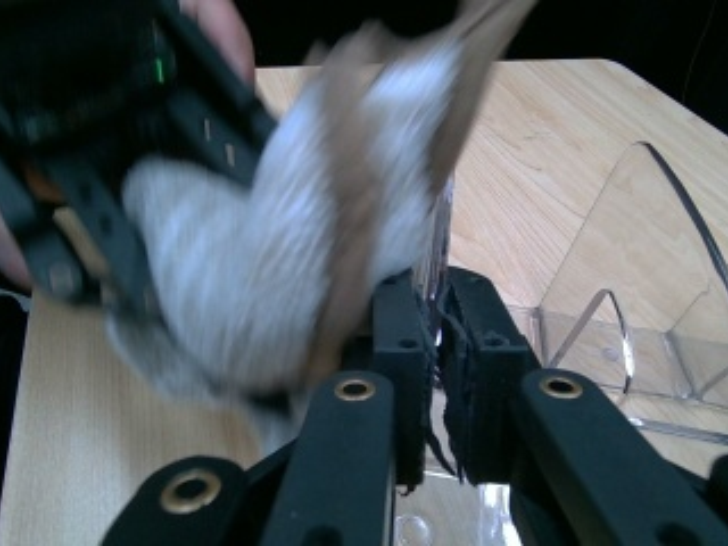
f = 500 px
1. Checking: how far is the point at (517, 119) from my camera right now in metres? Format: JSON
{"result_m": 0.453}
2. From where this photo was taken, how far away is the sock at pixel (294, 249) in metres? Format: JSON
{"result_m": 0.100}
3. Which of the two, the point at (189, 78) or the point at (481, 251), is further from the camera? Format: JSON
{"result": "point at (481, 251)"}
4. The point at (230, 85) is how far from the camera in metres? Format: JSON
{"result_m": 0.144}
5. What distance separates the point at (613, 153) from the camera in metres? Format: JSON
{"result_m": 0.425}
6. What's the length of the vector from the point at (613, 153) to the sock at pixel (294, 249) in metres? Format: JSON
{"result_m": 0.414}
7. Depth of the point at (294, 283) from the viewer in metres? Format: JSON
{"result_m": 0.108}
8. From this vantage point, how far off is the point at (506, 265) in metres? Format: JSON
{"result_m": 0.312}
